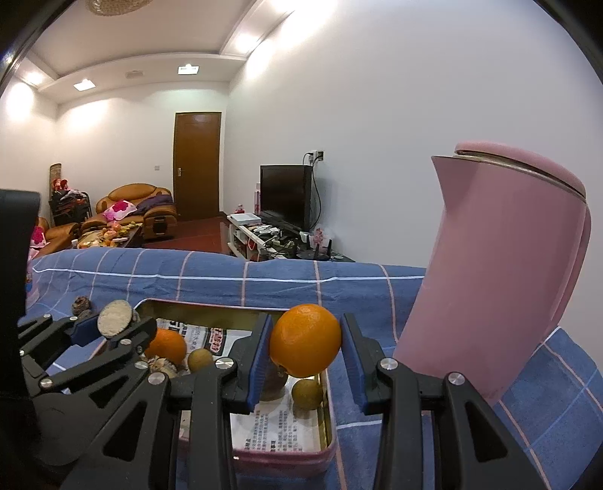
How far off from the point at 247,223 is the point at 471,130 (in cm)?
184.1

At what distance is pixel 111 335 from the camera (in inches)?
4.25

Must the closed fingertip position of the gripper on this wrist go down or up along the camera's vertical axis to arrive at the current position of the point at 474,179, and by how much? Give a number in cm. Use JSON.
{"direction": "up", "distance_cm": 8.4}

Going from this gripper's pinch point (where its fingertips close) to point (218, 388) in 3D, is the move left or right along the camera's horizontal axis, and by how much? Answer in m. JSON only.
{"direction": "left", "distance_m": 0.028}

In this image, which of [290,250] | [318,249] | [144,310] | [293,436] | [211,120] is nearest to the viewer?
[293,436]

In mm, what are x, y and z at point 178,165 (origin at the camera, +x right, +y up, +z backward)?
(-2277, 1707, -3502)

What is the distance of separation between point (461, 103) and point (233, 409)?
1.134m

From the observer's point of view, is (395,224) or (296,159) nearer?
(395,224)

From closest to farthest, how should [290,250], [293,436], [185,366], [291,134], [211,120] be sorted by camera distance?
[293,436] → [185,366] → [290,250] → [291,134] → [211,120]

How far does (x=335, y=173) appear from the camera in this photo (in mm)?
1427

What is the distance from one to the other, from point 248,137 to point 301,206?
1.841 m

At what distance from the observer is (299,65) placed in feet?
4.965

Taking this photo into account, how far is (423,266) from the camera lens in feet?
3.229

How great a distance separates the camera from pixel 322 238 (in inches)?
56.90

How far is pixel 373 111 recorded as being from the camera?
1.052 meters

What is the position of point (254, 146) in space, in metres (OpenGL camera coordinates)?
(-0.599, 1.376, -2.541)

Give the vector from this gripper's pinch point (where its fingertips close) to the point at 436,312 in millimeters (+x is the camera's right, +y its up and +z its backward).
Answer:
(101, -5, -26)

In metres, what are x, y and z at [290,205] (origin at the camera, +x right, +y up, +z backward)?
(-0.098, 0.390, -1.658)

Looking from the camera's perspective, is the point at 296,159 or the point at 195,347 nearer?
the point at 195,347

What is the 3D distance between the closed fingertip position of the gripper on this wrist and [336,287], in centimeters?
14.8

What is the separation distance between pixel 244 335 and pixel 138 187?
404.3 centimetres

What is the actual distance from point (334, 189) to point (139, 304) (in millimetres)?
1409

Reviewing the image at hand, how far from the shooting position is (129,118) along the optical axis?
263.5 centimetres

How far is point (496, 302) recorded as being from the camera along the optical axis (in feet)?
0.334

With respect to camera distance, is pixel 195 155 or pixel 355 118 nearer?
pixel 355 118

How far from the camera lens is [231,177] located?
11.580 ft

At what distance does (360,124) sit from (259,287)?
4.171 ft
